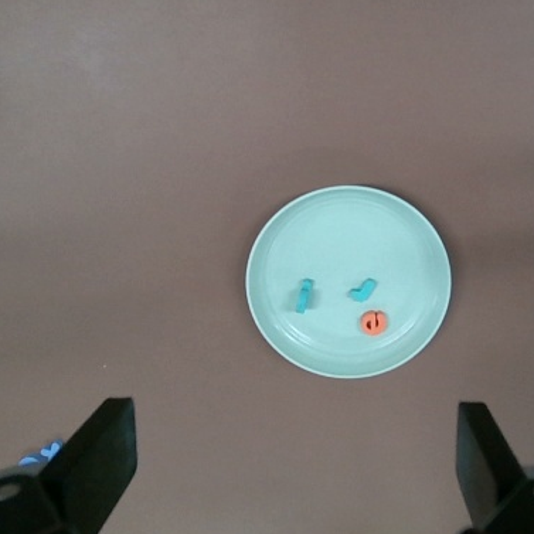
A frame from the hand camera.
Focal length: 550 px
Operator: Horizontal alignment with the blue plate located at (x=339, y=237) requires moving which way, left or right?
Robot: Right
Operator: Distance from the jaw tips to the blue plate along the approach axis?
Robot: 0.380 m
